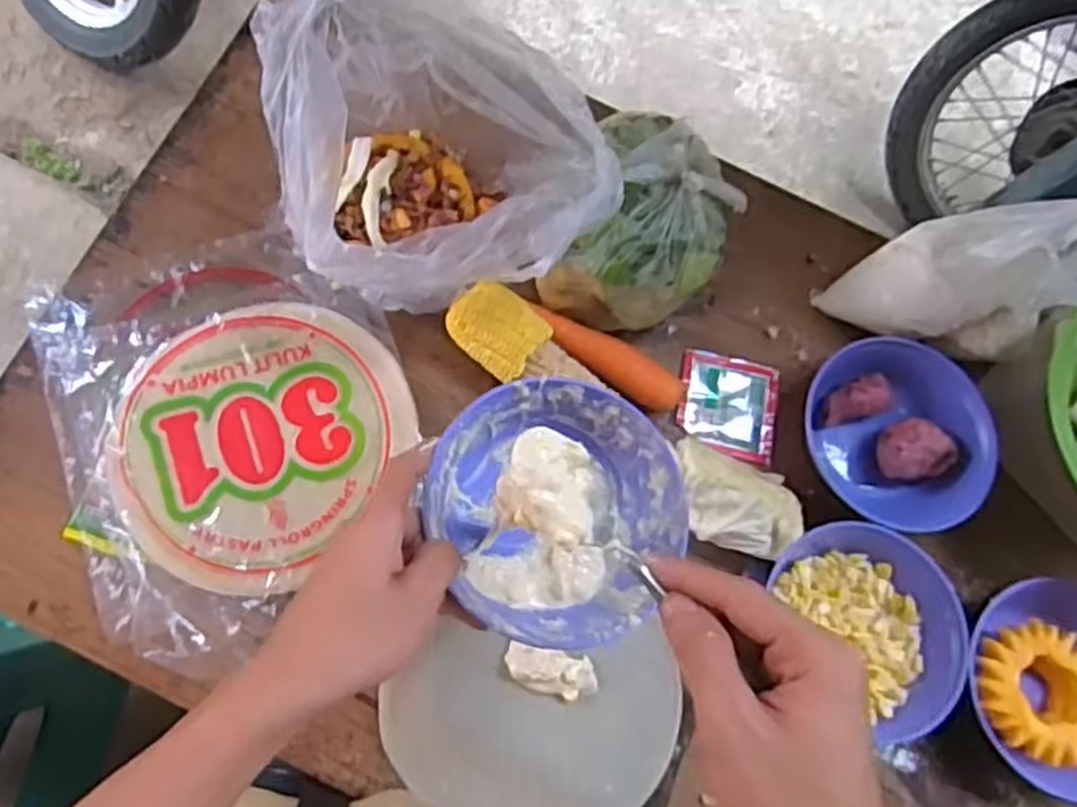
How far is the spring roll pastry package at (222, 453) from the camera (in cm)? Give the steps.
Edges: (124, 276), (240, 664)
True size ≈ 29.6 cm
Size in the image = √((240 - 124)² + (664 - 276)²) = 405 px
Focal length ≈ 840 px
Depth = focal length × true size / size in the image = 840 × 29.6 / 405 = 61.4 cm
